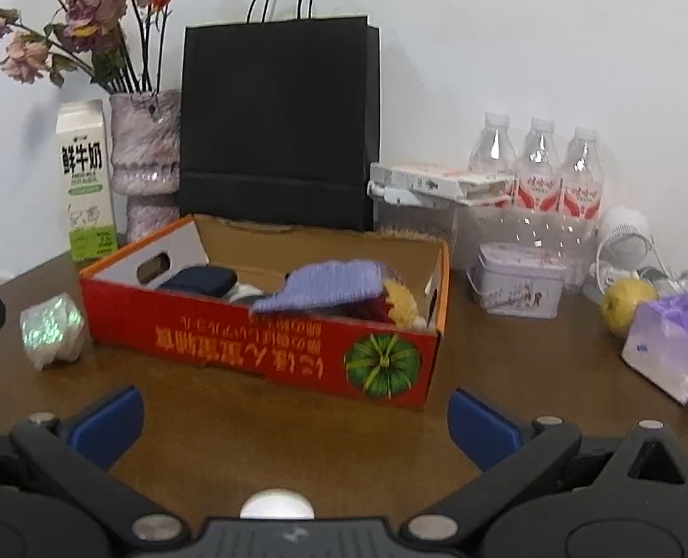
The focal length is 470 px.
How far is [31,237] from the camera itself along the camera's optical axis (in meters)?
0.837

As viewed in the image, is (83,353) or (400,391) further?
(83,353)

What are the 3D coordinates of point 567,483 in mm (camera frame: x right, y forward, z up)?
(45, 79, -40)

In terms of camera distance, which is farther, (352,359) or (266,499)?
(352,359)

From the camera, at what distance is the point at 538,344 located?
0.462 metres

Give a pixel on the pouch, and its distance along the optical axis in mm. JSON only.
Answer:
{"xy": [325, 288], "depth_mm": 358}

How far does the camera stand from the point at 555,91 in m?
0.545

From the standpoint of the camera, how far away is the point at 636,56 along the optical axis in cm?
49.5

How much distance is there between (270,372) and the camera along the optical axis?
0.374m

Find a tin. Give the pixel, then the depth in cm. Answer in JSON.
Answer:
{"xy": [521, 279], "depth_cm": 50.9}

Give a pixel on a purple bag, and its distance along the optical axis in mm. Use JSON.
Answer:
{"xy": [682, 345], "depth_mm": 358}

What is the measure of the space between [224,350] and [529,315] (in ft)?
1.146

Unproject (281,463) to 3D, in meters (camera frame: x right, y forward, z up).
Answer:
(-0.040, 0.295, -0.123)

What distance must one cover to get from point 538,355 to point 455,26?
424mm

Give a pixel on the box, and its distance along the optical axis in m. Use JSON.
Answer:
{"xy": [259, 348], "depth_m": 0.366}

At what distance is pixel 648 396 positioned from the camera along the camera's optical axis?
37.0cm

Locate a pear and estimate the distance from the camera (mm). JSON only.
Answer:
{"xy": [625, 304], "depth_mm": 447}

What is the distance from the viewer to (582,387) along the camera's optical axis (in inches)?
15.24

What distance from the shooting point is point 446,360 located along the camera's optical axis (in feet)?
1.400

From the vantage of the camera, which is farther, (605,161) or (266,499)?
(605,161)

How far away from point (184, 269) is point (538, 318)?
410 mm

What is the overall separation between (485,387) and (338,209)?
0.274 metres
